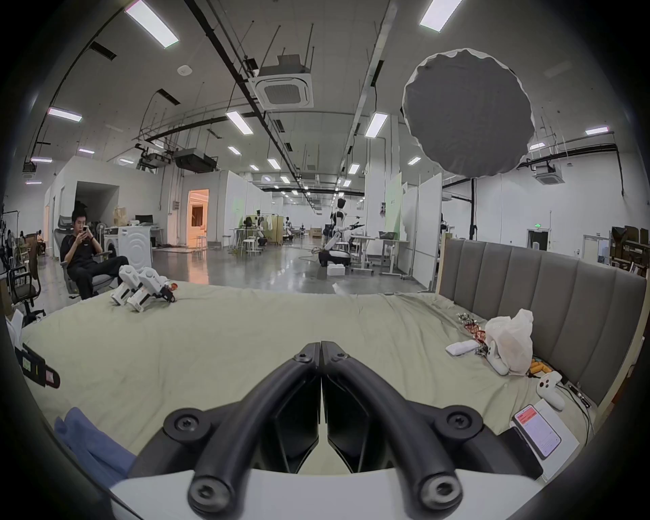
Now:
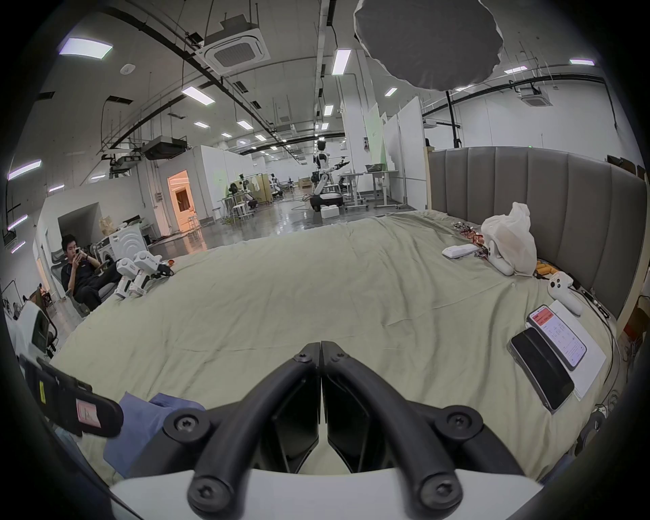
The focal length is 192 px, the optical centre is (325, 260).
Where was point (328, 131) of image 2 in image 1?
[349, 188]
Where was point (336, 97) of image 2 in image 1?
[363, 158]
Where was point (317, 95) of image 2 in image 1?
[346, 152]
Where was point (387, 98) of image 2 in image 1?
[410, 166]
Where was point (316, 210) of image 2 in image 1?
[323, 265]
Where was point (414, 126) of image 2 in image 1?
[432, 201]
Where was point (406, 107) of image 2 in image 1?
[429, 181]
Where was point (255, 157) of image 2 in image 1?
[275, 196]
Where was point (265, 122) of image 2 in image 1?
[293, 166]
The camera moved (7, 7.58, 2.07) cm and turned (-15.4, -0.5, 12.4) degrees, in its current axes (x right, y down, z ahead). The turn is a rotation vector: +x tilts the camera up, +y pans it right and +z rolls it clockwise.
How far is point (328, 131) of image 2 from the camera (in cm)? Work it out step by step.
Same point in image 1: (349, 188)
Lens distortion: too large to triangulate
Estimated depth ≈ 613.3 cm
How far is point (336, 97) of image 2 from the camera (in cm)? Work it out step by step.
Same point in image 1: (363, 158)
Lens distortion: too large to triangulate
Estimated depth ≈ 494.6 cm
